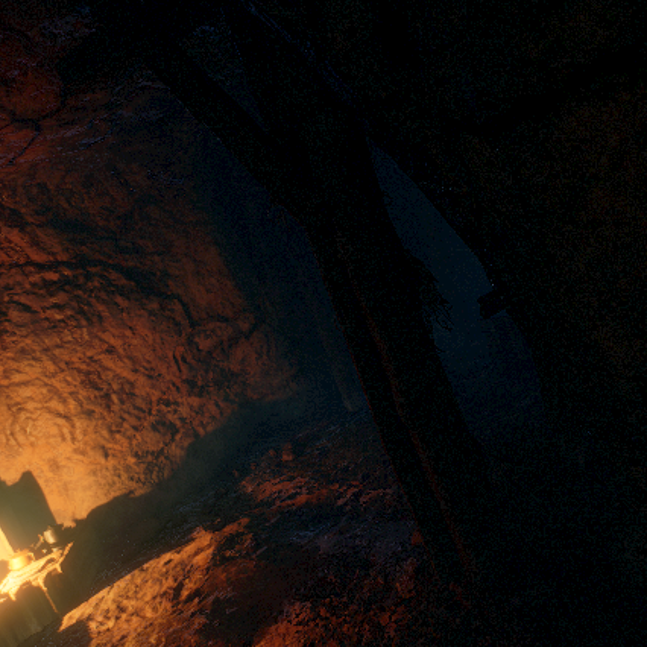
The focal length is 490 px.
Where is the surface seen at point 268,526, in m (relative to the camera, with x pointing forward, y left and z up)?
(5.04, 0.57, -2.13)

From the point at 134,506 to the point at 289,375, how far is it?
118 inches

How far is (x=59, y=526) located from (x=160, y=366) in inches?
94.7

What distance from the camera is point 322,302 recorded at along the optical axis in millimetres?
7719

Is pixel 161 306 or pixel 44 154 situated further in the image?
pixel 161 306

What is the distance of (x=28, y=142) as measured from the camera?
4.73m

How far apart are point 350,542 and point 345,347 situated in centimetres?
406

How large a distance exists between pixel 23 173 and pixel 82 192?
871 mm

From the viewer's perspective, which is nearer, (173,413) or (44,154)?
(44,154)

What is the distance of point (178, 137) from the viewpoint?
5919 millimetres

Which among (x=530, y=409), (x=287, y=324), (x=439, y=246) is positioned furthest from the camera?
(x=439, y=246)

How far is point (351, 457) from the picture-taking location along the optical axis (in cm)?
619

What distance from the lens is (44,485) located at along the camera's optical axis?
21.5 feet

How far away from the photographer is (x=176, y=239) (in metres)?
7.14

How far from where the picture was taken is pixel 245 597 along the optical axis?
13.3 feet

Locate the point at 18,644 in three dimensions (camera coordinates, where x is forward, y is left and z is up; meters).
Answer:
(4.93, 3.04, -3.23)

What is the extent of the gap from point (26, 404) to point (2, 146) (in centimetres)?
323

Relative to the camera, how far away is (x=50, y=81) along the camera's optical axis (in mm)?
3934

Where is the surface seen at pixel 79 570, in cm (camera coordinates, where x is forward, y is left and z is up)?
(529, 262, -267)

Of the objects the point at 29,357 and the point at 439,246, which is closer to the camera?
the point at 29,357

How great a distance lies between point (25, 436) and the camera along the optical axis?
21.0ft

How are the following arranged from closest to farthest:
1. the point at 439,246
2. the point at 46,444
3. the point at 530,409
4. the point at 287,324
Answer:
the point at 530,409, the point at 46,444, the point at 287,324, the point at 439,246

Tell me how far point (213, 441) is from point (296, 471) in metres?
1.65
